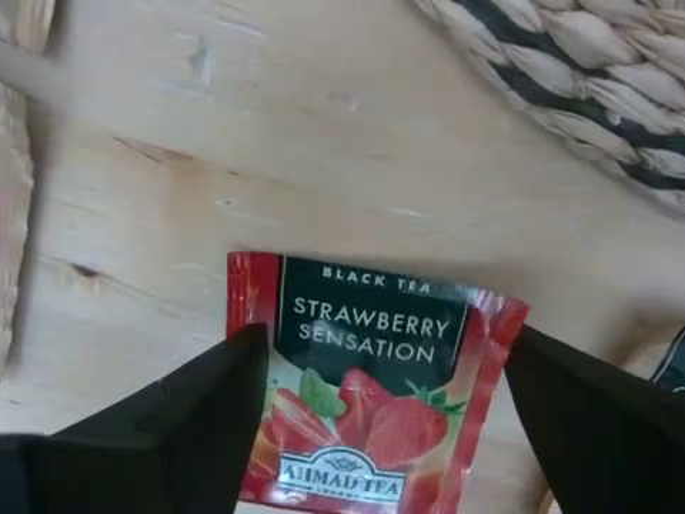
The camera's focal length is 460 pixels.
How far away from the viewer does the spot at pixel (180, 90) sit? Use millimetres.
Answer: ~80 mm.
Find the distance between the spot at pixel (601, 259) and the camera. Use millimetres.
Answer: ~91 mm.
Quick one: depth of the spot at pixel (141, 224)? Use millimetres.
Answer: ~91 mm.
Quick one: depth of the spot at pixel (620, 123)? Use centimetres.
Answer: ~7.7 cm.
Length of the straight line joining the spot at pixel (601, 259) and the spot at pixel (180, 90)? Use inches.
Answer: ~3.3 in.
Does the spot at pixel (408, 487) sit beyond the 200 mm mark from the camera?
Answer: No.
